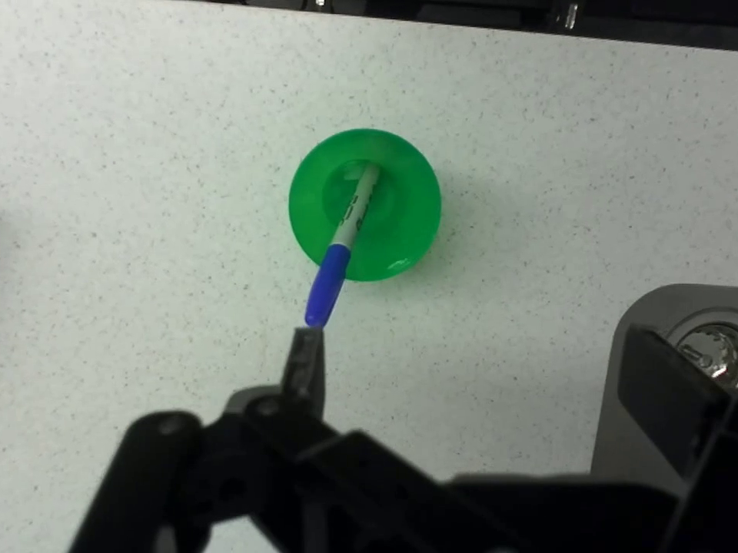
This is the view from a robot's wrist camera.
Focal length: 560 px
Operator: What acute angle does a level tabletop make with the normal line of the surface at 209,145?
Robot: 90 deg.
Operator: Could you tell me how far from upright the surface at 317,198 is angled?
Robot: 30 deg.
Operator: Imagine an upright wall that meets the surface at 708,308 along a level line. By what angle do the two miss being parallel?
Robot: 79 deg.
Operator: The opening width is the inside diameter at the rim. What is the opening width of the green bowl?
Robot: 2.7 in.
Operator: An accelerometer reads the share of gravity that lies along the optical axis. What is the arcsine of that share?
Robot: 78 deg.
